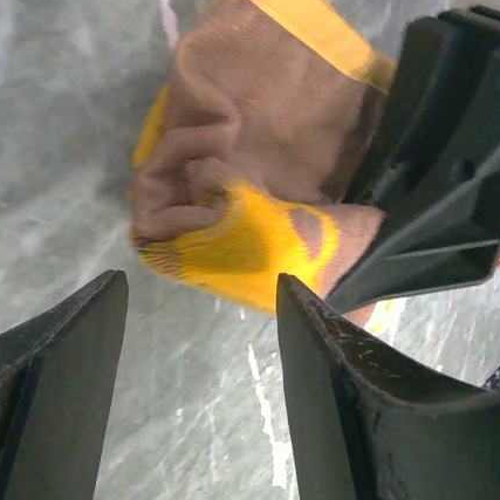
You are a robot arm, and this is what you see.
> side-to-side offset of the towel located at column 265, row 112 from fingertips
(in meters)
Roughly 0.023 m right for the towel located at column 265, row 112.
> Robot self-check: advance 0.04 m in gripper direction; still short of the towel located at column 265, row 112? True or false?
True.
